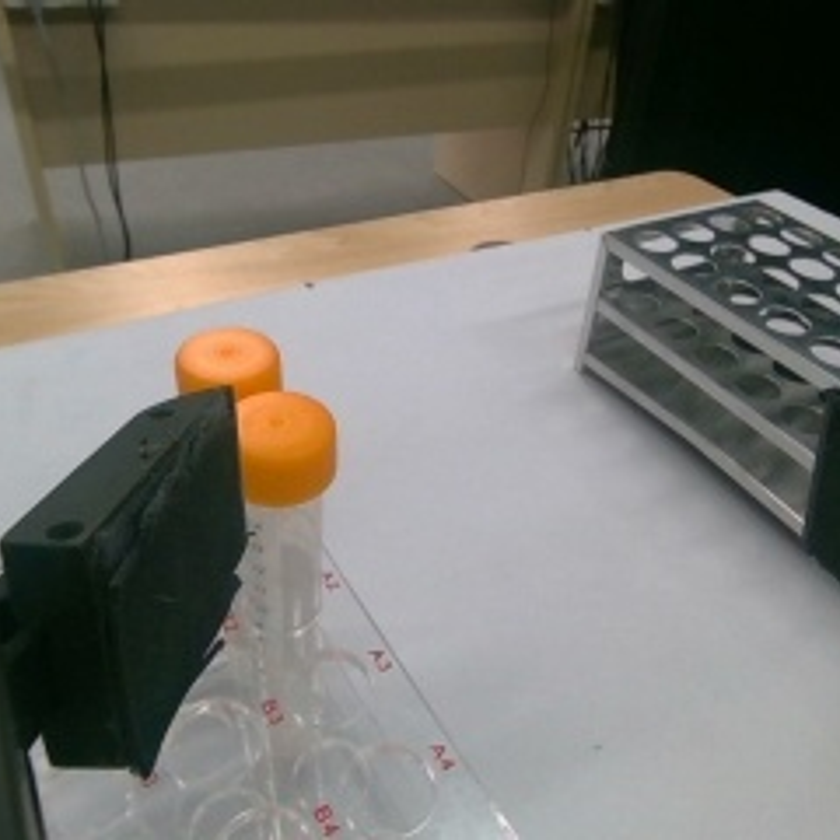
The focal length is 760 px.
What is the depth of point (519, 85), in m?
1.648
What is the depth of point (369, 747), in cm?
14.5
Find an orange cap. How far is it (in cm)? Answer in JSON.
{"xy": [285, 421], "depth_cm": 13.6}
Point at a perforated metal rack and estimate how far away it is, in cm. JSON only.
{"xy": [754, 309], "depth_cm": 28.7}
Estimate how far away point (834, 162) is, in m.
1.131
